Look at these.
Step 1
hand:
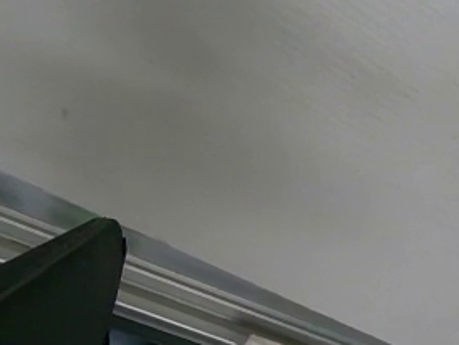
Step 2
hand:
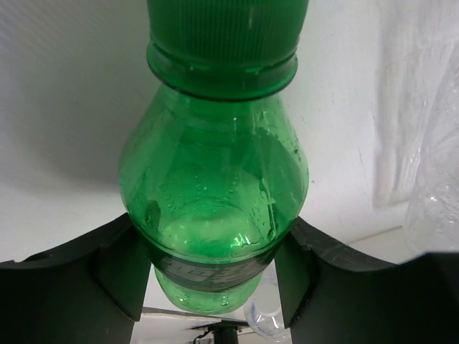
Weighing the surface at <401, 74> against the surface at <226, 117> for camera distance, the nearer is the surface at <226, 117>.
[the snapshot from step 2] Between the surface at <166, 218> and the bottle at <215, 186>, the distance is 18 mm.
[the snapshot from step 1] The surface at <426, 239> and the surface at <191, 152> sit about 135 mm from each other.
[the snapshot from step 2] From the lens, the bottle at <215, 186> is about 78 mm away.
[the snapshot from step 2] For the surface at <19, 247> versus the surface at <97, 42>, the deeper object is the surface at <19, 247>.
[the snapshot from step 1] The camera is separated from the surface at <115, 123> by 321 mm.
